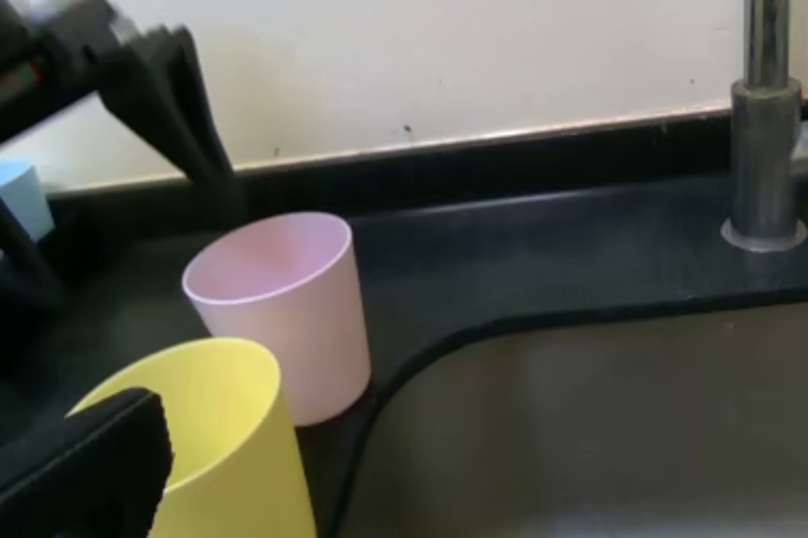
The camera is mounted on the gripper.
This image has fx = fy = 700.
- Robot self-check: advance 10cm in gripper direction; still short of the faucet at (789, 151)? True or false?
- True
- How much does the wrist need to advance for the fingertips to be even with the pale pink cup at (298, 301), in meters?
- 0.178m
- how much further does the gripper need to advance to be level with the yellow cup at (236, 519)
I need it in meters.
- 0.076m
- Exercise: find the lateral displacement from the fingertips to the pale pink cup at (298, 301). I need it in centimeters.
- Left by 9.5cm
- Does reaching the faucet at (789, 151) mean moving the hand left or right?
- Right
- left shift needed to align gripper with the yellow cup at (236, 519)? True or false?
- True
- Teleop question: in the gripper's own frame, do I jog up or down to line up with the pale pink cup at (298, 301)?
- Down
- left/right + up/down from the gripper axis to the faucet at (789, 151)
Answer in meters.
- Right by 0.150m; down by 0.084m
